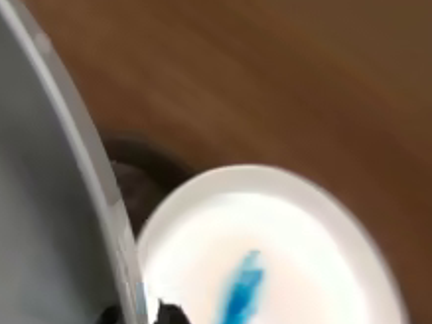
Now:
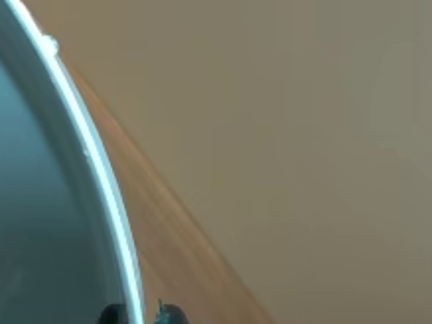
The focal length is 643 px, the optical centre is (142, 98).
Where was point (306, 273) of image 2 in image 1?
out of view
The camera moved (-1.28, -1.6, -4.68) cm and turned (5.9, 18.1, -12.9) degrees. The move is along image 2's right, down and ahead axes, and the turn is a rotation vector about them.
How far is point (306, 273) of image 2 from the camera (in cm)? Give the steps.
Same point in image 1: out of view, so can't triangulate
Estimated depth ≈ 65.8 cm
